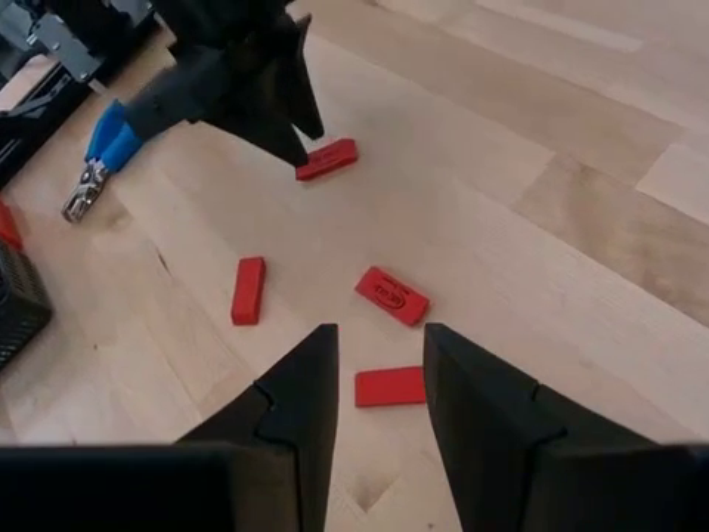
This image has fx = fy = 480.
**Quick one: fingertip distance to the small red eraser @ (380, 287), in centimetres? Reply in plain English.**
The small red eraser @ (380, 287) sits 19.7 centimetres from the gripper's fingertips.

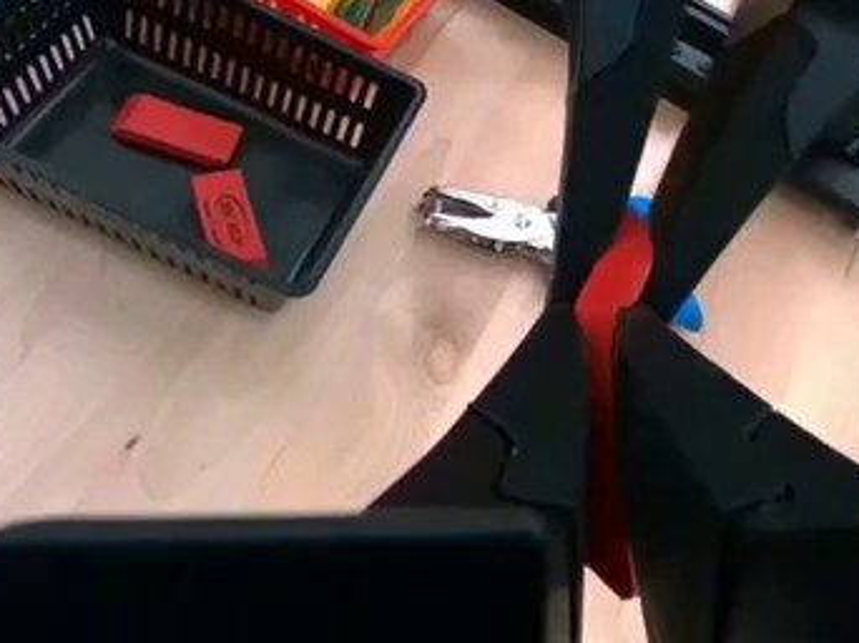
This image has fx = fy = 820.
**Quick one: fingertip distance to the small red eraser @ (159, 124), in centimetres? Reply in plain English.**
The small red eraser @ (159, 124) sits 29.5 centimetres from the gripper's fingertips.

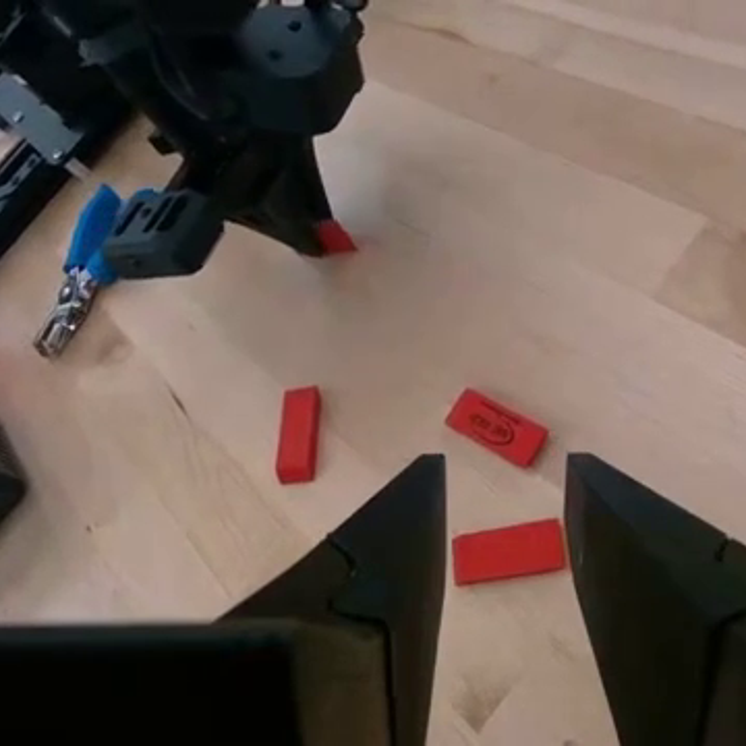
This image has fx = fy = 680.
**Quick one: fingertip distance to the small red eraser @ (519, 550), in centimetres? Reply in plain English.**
The small red eraser @ (519, 550) sits 17.7 centimetres from the gripper's fingertips.

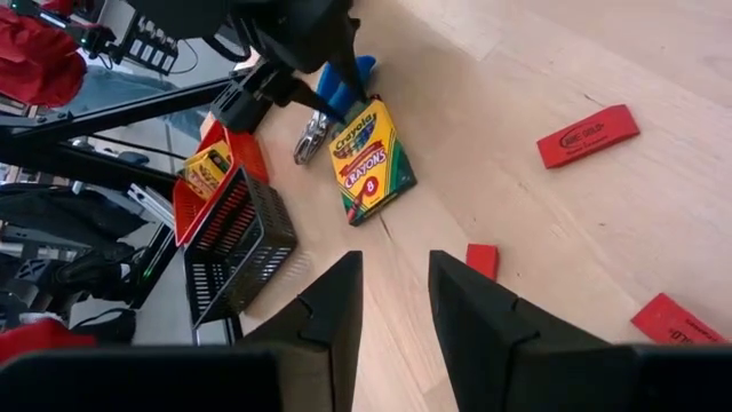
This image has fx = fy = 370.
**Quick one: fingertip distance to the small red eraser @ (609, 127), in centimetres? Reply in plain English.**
The small red eraser @ (609, 127) sits 17.4 centimetres from the gripper's fingertips.

